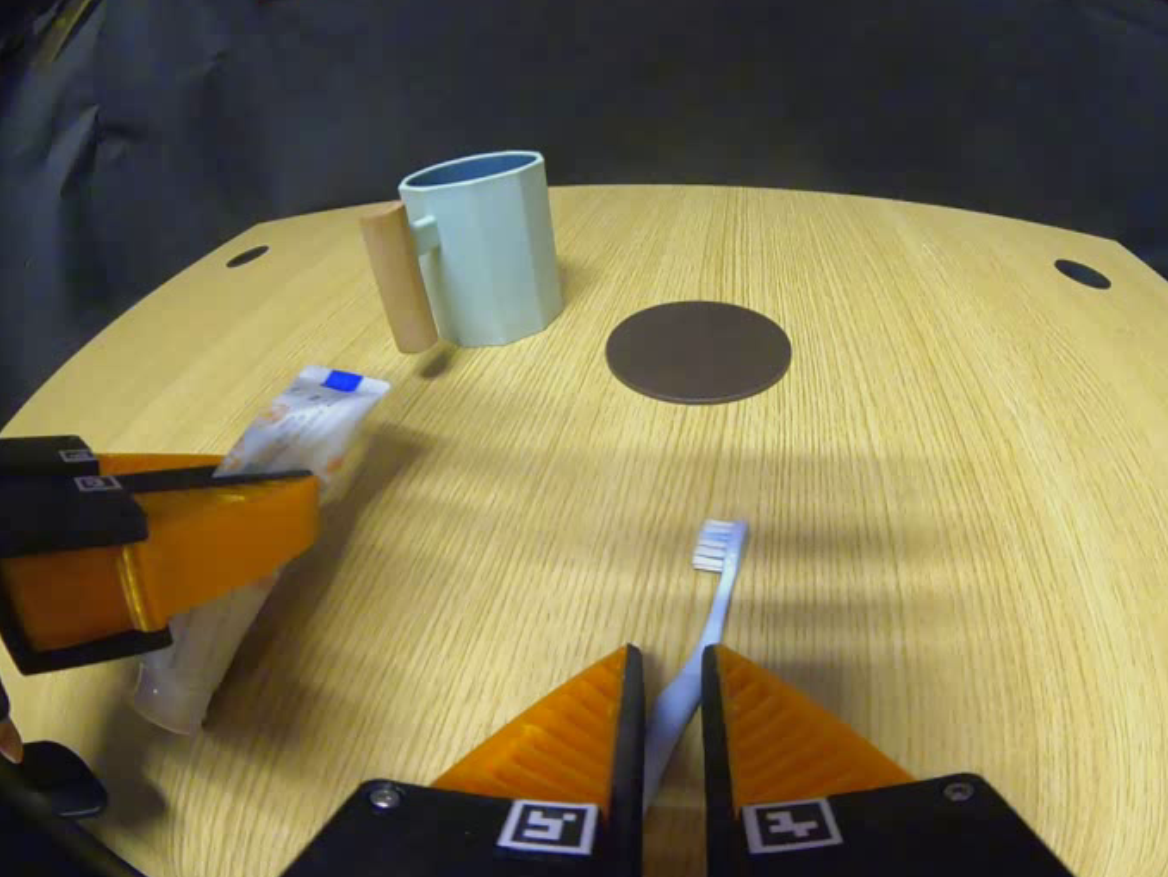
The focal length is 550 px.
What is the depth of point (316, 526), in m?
0.15
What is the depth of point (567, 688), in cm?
11.6
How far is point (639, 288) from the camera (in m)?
0.30
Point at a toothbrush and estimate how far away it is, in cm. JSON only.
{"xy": [722, 533], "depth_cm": 17.0}
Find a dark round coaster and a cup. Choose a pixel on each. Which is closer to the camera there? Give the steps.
Dark round coaster: pixel (693, 352), depth ≈ 24.9 cm
Cup: pixel (462, 254), depth ≈ 21.8 cm
Compare the depths: 21.8 < 24.9
Closer to the camera: cup
